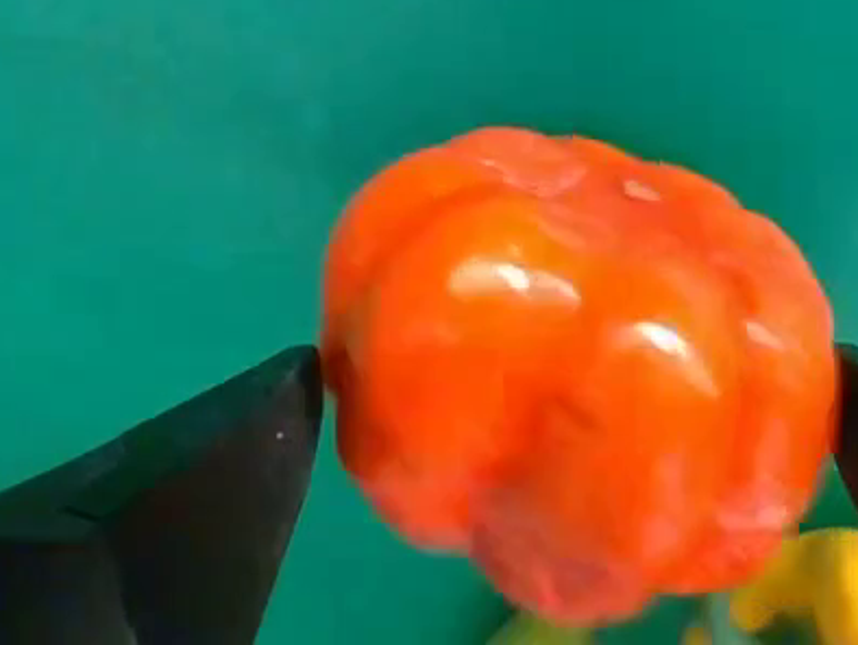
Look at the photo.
How far the fingers are from the red pepper located at (580,395)? No need to be exact. Say it as you would aloud.
Two centimetres
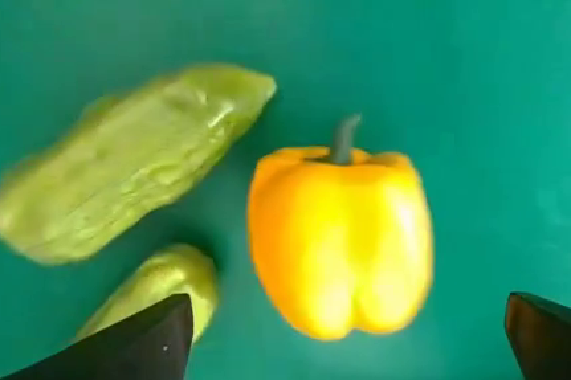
How far the fingers are from the glossy yellow bell pepper located at (341,244)? No need to be exact. Say it as you would aloud.
Six centimetres
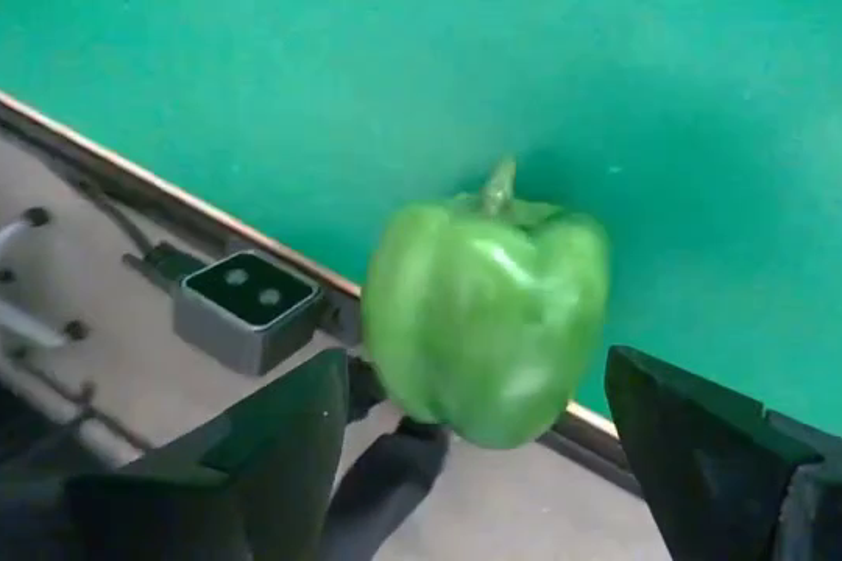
How far the fingers are from the green pepper located at (485,324)? No need to be exact. Say it as you would aloud.
Three centimetres
